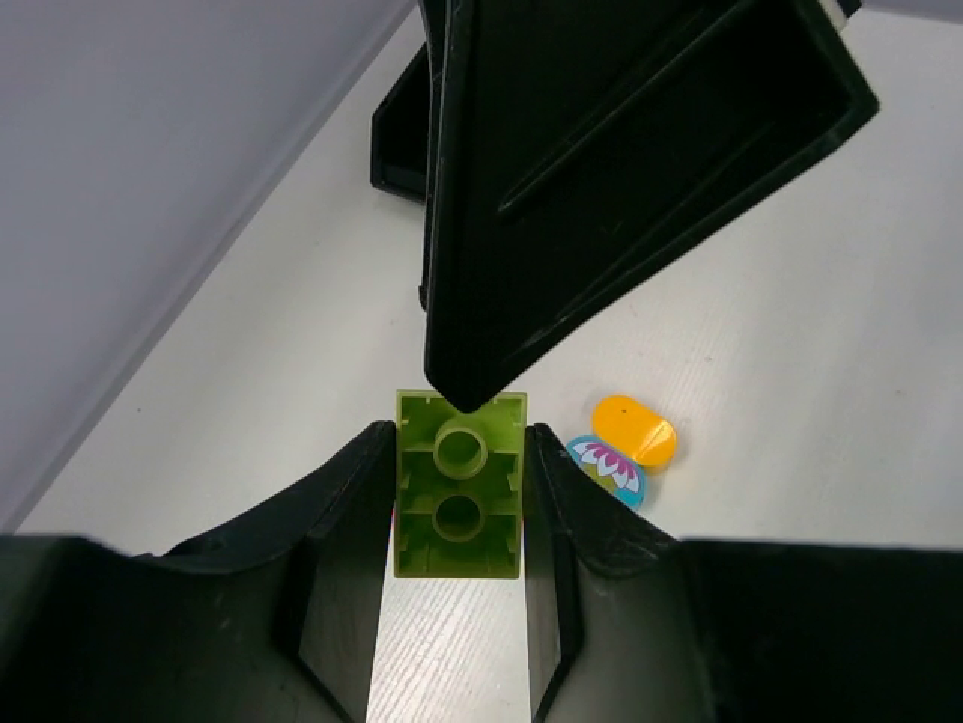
The orange oval plastic brick seen at (643,436) has a depth from the camera of 16 inches.
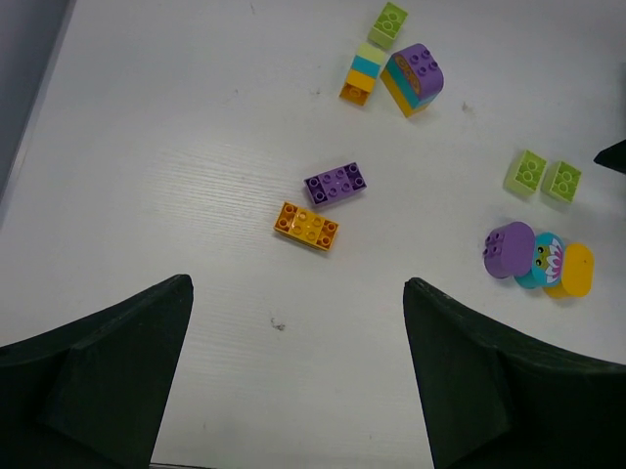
The purple brick seen at (339,183) has a depth from the camera of 16 inches.
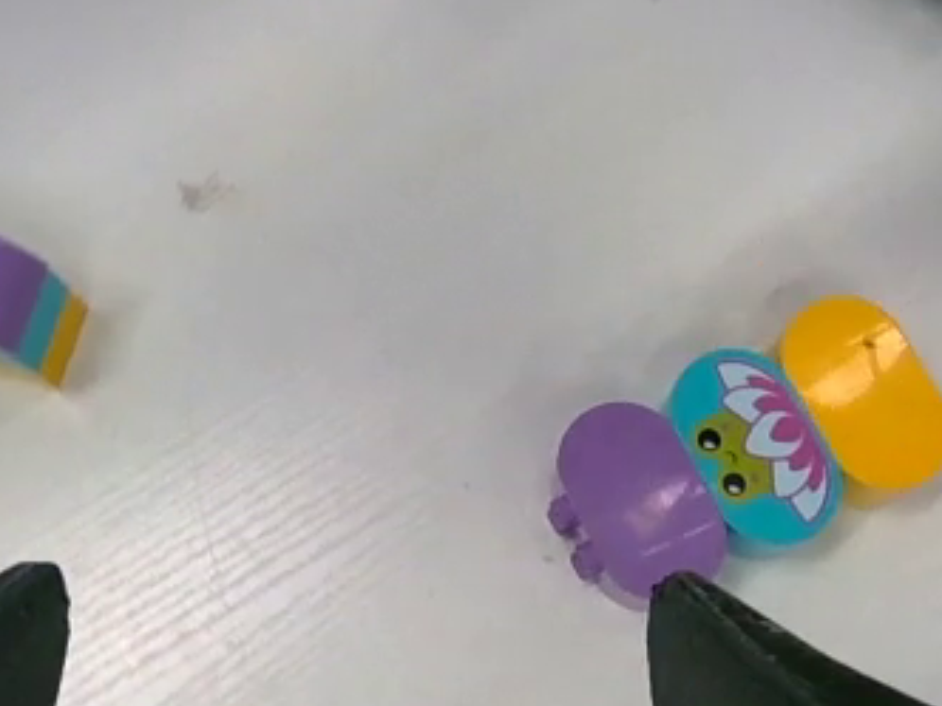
The orange oval plastic brick seen at (875,404) has a depth from the camera of 13 inches.
